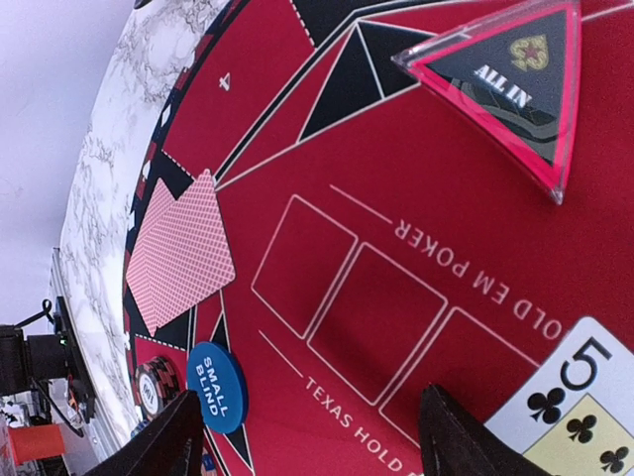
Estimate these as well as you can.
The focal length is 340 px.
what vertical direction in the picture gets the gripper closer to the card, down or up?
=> up
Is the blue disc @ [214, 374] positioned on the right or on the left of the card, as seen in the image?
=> left
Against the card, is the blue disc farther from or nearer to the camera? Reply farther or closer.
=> farther
